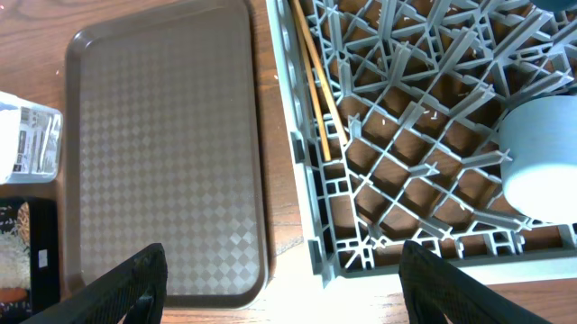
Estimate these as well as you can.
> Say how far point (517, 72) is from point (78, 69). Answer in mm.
My estimate is 584 millimeters.
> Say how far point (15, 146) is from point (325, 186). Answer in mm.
My estimate is 405 millimeters.
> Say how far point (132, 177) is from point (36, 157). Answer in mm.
My estimate is 139 millimeters.
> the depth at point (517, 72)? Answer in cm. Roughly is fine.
Its depth is about 30 centimeters.
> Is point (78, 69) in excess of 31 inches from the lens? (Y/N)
N
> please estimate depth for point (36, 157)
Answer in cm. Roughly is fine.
About 41 centimeters.
